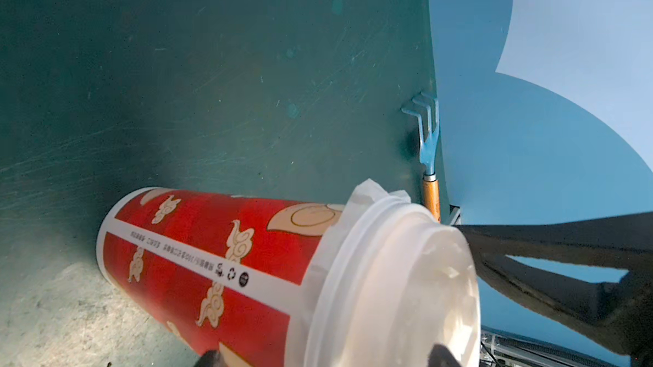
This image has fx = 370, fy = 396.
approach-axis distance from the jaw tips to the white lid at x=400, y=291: 1.0 cm.
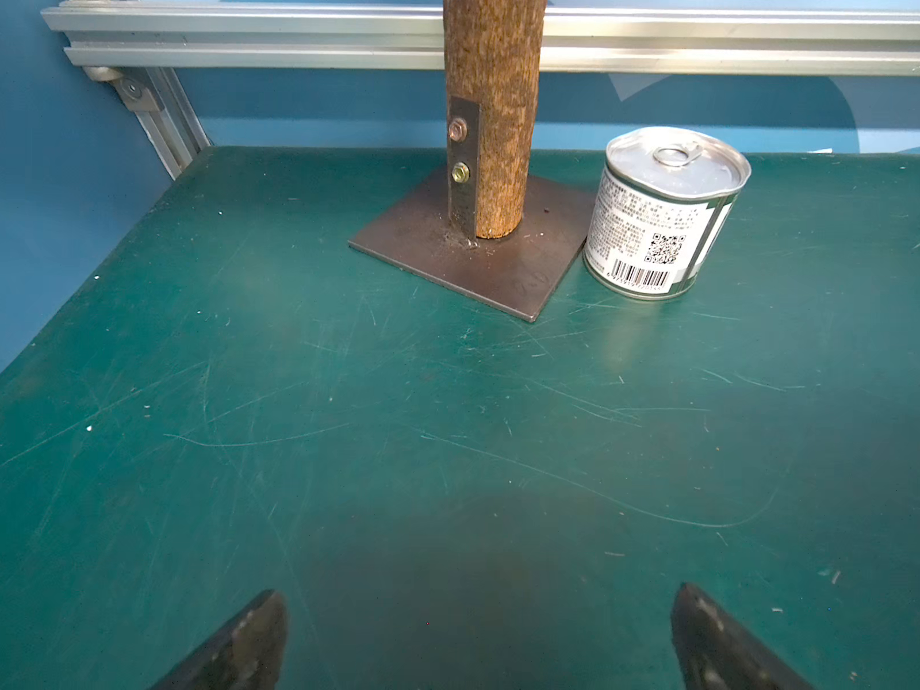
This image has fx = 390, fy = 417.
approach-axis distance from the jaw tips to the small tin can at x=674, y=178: 15.2 cm.
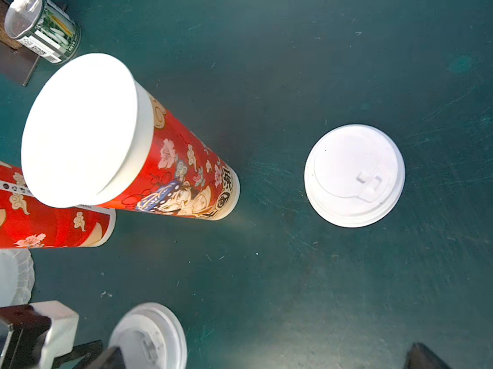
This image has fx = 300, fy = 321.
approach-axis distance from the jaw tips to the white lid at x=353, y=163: 19.5 cm.
